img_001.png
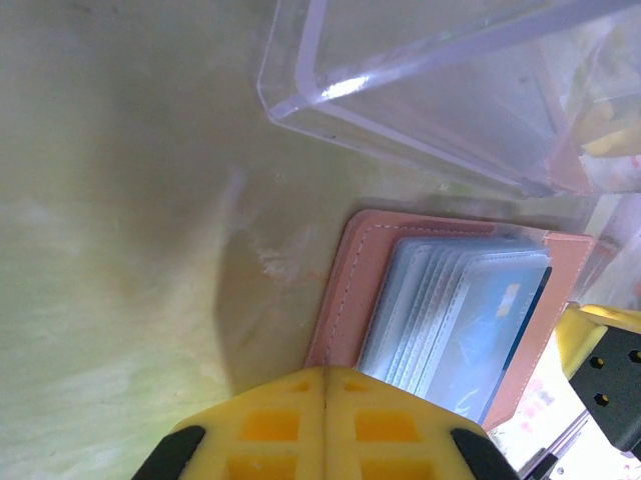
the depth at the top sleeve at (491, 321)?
That's 0.12 meters.
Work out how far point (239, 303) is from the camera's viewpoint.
About 0.07 meters.
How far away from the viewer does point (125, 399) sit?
Approximately 0.06 meters.
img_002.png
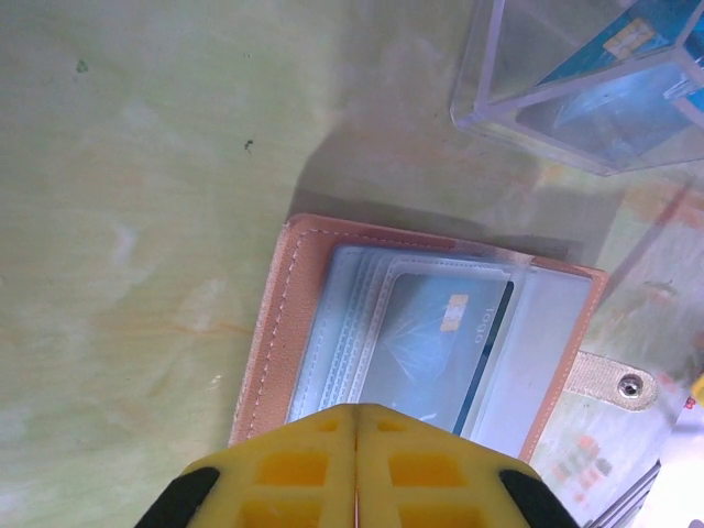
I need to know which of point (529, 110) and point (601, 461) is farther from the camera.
It would be point (601, 461).
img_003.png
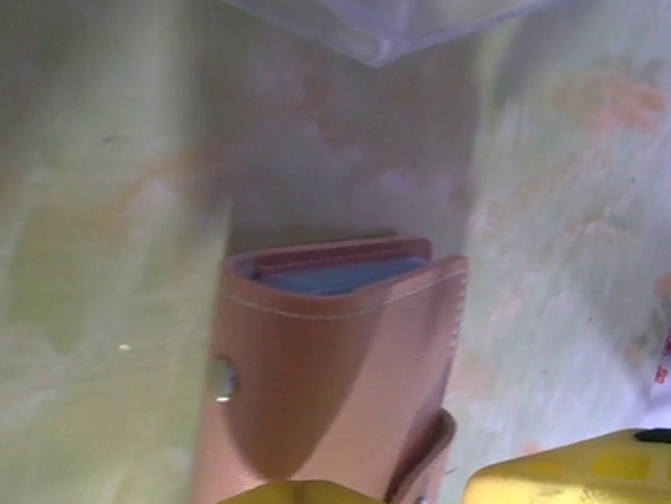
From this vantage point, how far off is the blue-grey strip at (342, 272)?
0.12 meters or so.
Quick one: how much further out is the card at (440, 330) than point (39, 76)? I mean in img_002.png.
Estimated 0.06 meters.
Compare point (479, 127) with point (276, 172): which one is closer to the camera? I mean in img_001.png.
It's point (276, 172).
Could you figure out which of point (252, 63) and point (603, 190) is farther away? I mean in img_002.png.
That would be point (603, 190).
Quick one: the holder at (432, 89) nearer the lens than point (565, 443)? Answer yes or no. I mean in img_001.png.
yes
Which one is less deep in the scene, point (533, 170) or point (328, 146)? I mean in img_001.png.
point (328, 146)
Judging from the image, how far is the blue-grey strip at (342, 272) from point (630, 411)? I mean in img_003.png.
Somewhere around 0.52 meters.
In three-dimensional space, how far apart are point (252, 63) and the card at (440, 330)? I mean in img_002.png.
0.08 meters
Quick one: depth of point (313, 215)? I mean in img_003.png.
0.13 meters or so.
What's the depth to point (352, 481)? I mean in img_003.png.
I'd estimate 0.11 meters.
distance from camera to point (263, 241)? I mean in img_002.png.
Looks like 0.09 meters.
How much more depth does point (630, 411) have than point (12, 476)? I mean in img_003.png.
The gap is 0.48 meters.
